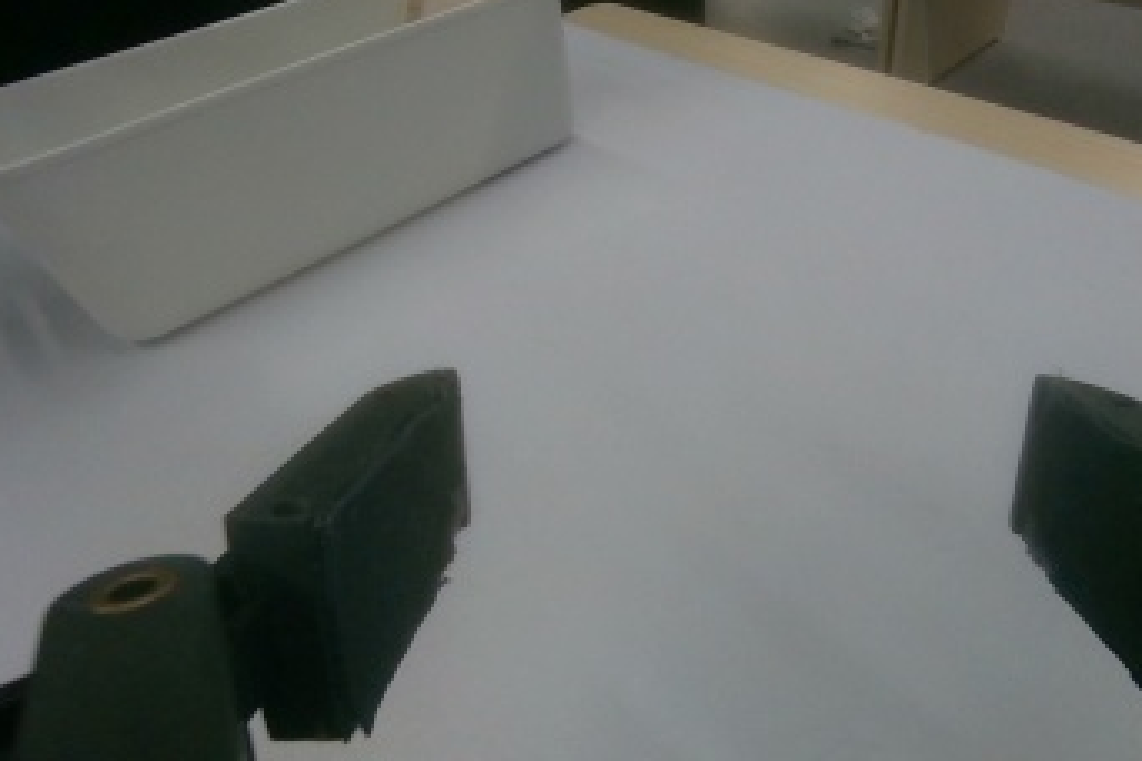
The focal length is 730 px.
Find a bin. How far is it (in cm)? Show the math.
Position in the image: (298, 145)
Edges: (13, 232), (562, 64)
Size in pixels = √((562 − 13)² + (232 − 64)²) = 574 px
Real size ≈ 25.5 cm
Depth = focal length × real size / size in pixels = 730 × 25.5 / 574 = 32.4 cm
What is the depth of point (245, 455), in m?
0.280
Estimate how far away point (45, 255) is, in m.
0.289
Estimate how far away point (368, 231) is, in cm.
37.0
